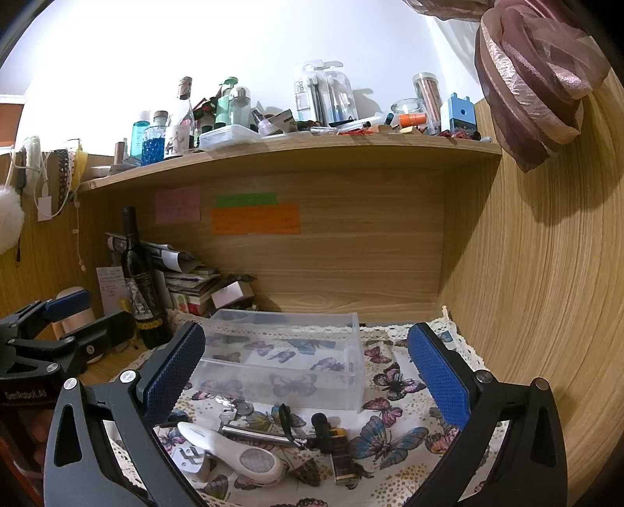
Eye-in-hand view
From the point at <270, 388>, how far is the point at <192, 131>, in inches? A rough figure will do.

16 inches

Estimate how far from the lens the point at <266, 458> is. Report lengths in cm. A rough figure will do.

18 centimetres

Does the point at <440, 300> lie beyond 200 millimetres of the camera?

yes

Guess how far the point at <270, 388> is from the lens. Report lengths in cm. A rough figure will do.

28 centimetres

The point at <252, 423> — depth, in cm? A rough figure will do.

25 centimetres

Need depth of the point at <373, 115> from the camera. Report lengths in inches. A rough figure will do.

18 inches

